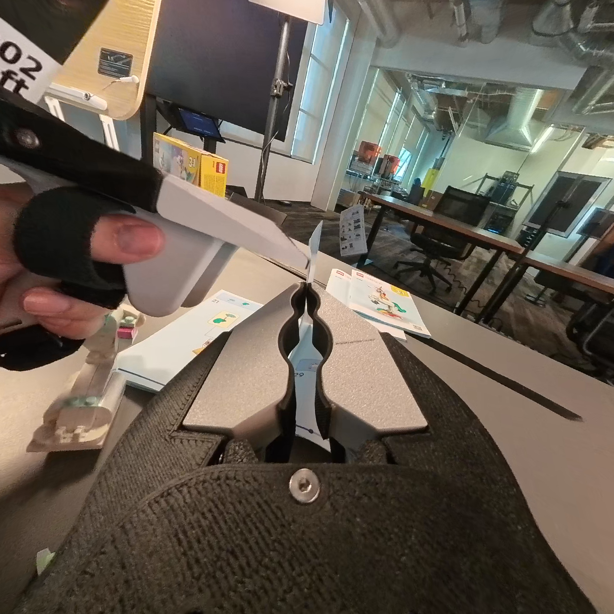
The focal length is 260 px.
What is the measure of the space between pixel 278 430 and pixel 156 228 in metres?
0.09

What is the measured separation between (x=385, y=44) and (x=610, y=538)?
231.82 inches

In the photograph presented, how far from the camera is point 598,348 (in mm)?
1377

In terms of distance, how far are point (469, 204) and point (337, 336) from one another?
127.62 inches

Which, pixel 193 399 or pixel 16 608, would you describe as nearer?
pixel 193 399

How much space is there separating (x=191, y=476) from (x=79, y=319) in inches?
4.61

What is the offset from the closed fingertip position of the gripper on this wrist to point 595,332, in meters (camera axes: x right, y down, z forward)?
(1.523, 0.148, 1.207)

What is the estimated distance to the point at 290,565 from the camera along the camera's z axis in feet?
0.13

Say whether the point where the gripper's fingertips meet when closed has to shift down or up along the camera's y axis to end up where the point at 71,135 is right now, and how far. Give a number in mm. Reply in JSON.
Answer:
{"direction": "up", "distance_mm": 39}

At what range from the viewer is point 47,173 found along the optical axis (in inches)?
3.41

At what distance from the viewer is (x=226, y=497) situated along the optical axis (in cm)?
4.9

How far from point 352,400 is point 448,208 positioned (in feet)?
10.75

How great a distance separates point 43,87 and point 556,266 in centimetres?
231.4

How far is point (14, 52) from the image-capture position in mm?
112

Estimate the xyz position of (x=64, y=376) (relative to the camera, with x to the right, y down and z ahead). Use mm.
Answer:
(-174, 50, 185)

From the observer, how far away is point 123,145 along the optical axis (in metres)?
2.24

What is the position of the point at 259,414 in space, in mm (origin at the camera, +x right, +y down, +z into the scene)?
(-12, 28, 68)

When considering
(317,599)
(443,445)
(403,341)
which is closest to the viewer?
(317,599)

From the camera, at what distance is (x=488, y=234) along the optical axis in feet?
6.62

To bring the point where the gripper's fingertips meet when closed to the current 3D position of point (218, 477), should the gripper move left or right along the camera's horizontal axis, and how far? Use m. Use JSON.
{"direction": "left", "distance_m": 0.017}

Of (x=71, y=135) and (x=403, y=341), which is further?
(x=403, y=341)

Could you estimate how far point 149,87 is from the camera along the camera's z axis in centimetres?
133.3

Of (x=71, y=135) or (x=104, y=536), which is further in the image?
(x=71, y=135)

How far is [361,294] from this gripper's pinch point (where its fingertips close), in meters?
0.30

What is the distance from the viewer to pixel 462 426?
6.4cm

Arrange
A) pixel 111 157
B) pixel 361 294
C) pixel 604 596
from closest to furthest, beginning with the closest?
pixel 111 157 < pixel 604 596 < pixel 361 294

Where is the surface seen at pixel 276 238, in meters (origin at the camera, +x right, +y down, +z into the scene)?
(-0.013, -0.030, 0.112)
